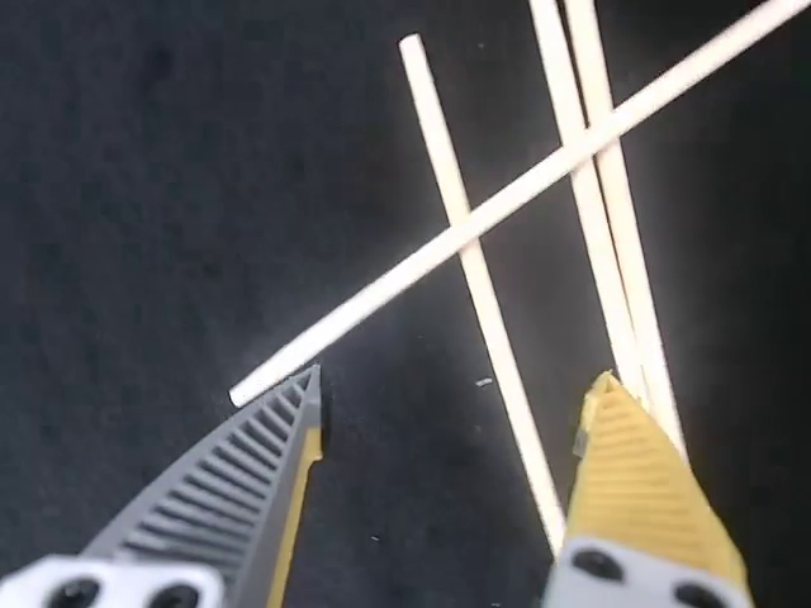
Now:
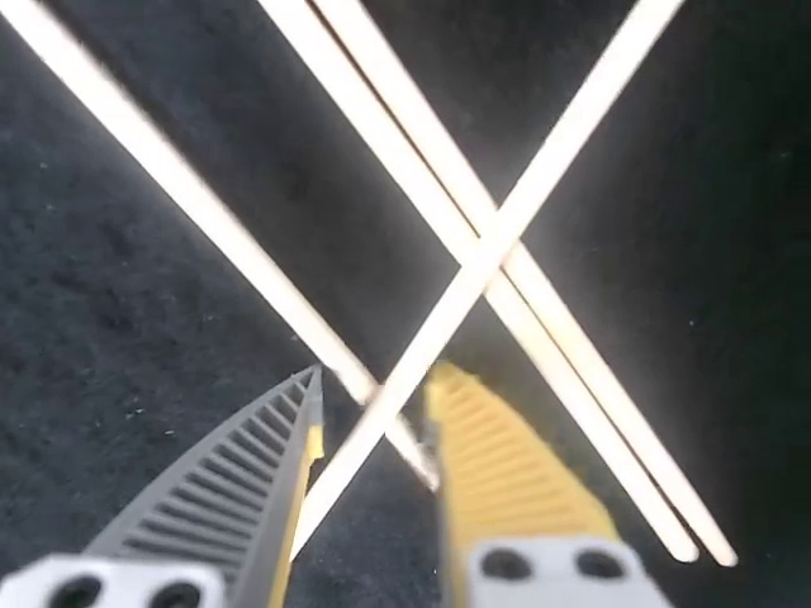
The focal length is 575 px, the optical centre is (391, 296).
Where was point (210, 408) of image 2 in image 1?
[379, 408]
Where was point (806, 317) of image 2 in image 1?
out of view
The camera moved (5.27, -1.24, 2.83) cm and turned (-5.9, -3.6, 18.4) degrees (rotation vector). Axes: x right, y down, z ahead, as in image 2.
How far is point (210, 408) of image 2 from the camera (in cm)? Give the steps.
In image 1: (379, 408)
Lens distortion: small
With the camera's turn undone = (379, 408) rotated by (5.9, 3.6, -18.4) degrees = (441, 341)
Parallax in x = 441 - 210 = 231 px
Pixels from centre = 441 - 391 = 50 px
Depth = (focal length * move right - pixels from centre * move ahead) / parallax = (575 * 5.27 - 50 * 2.83) / 231 = (3030.25 - 141.5) / 231 = 2888.75 / 231 = 12.5 cm
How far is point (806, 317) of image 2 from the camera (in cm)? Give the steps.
In image 1: out of view, so can't triangulate
Depth ~ 11.5 cm
